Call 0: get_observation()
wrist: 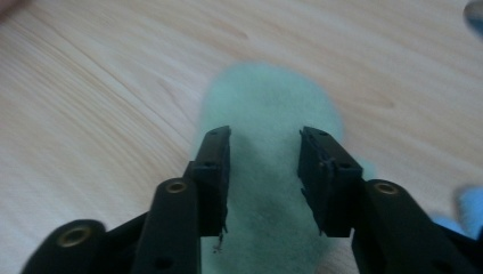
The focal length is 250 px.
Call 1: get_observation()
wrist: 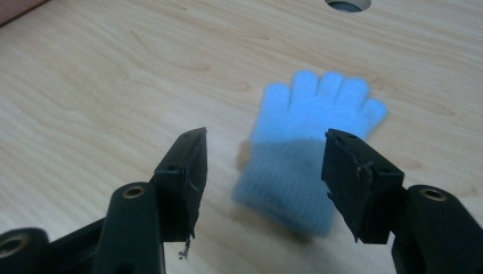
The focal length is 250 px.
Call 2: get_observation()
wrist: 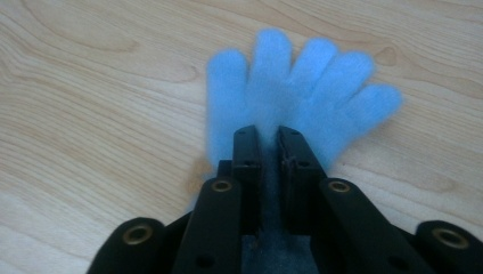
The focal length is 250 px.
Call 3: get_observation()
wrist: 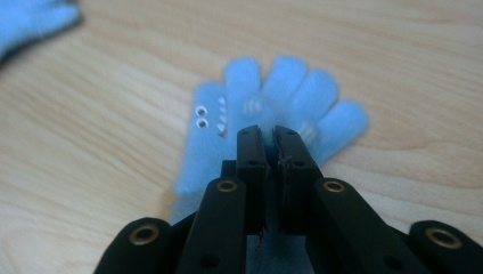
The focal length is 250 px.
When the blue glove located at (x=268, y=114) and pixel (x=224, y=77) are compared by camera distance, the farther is pixel (x=224, y=77).
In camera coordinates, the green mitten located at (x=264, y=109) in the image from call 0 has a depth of 127 mm.
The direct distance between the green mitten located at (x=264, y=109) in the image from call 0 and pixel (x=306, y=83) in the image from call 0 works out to 36 mm.
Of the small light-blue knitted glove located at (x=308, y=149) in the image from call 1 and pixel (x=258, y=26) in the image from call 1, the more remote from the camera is pixel (x=258, y=26) in the image from call 1.
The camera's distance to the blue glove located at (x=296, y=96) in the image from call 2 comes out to 114 mm.
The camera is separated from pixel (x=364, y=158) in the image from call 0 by 128 mm.
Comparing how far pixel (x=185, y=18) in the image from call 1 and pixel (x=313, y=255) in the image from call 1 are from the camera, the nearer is pixel (x=313, y=255) in the image from call 1.
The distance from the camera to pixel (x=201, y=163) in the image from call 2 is 114 mm.
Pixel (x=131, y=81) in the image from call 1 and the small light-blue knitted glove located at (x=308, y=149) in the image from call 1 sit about 155 mm from each other.
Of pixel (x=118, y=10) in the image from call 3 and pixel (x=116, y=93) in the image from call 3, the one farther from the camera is pixel (x=118, y=10) in the image from call 3.
